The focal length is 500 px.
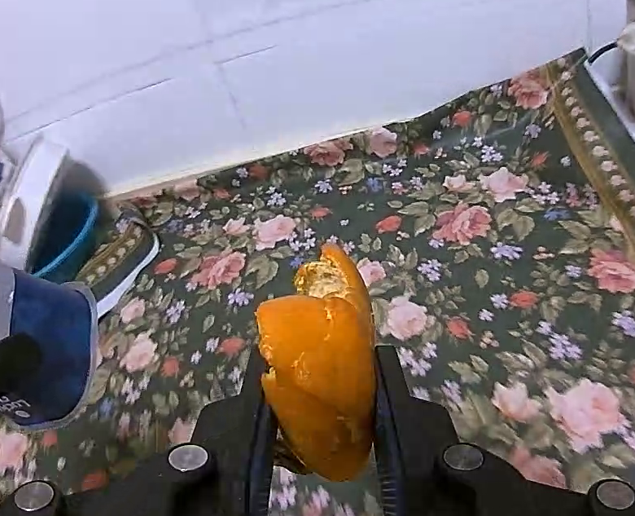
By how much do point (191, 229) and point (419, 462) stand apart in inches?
22.06

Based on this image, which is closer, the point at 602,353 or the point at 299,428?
the point at 299,428

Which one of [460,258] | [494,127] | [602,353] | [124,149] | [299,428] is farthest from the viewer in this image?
[124,149]

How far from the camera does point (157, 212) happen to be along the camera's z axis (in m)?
0.655

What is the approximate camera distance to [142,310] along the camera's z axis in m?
0.517

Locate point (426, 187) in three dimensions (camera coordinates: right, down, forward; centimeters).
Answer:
(12.0, -7.8, 53.8)

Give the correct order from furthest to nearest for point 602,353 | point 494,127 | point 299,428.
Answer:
point 494,127, point 602,353, point 299,428

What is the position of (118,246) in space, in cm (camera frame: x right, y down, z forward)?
(-25.4, -1.3, 60.2)

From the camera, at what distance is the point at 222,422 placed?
88 mm

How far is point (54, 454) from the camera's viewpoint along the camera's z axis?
39.8cm

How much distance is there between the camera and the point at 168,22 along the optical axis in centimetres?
50.4

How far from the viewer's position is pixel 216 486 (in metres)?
0.074

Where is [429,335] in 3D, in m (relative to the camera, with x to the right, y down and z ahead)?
(0.090, 0.063, 0.393)

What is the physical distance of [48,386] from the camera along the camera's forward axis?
176 mm

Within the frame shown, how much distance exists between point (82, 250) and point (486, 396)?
1.611ft

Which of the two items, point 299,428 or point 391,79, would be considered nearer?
point 299,428

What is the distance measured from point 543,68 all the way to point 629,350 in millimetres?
345

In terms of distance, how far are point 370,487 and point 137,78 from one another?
50.9 cm

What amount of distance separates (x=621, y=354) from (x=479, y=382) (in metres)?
0.114

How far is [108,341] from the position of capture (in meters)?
0.494

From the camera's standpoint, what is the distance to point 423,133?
0.567m

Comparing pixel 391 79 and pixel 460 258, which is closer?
pixel 460 258

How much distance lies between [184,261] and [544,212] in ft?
1.291
